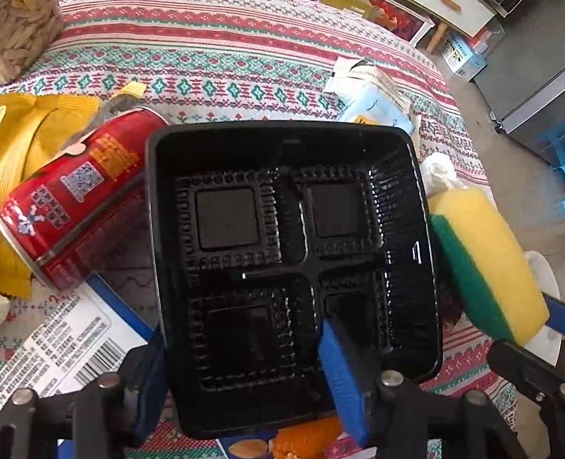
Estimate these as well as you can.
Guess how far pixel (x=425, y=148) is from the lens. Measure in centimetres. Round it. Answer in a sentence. The z-distance from the camera to pixel (x=425, y=148) is 25 centimetres.
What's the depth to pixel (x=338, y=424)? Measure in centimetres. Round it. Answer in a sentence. From the viewpoint of this photo, pixel (x=338, y=424) is 11 centimetres away.
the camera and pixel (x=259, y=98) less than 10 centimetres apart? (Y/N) N
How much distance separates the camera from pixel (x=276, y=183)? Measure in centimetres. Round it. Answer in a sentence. Looking through the camera, pixel (x=276, y=183) is about 13 centimetres away.
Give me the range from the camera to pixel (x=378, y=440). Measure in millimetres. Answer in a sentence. The camera is separated from pixel (x=378, y=440) by 61 millimetres.
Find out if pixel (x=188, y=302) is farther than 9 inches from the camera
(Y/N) N
